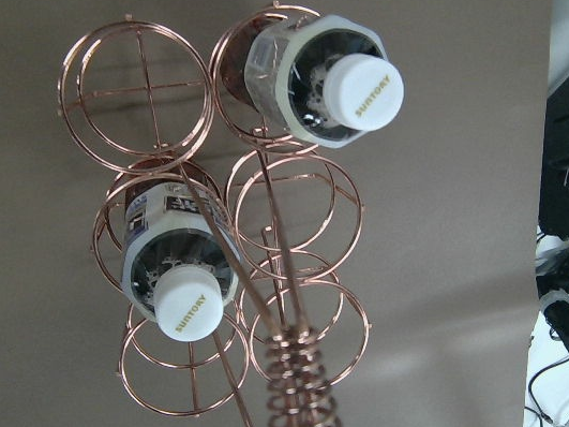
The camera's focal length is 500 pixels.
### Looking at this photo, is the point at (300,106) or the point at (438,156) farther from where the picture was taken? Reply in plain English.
The point at (438,156) is farther.

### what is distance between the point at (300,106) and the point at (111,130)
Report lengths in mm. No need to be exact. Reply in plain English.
Somewhere around 217 mm.

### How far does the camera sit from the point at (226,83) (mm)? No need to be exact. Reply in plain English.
Estimated at 376 mm.

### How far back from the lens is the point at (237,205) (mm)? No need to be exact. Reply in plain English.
Roughly 451 mm from the viewpoint.

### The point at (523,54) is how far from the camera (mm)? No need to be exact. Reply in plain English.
It's 469 mm away.

